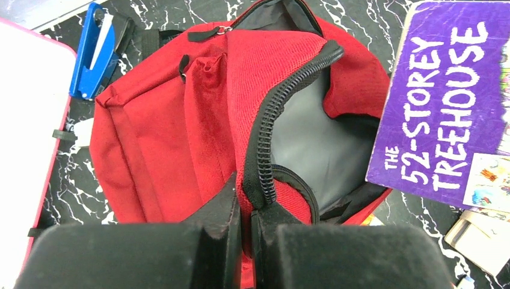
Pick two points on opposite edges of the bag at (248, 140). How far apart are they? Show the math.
Physical size ≈ 41.4 cm
Opposite edges: (116, 216), (381, 65)
Apparent size = √((381 - 116)² + (216 - 65)²) = 305 px
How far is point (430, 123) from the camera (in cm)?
17.6
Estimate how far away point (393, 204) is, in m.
0.39
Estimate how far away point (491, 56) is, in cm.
15.1
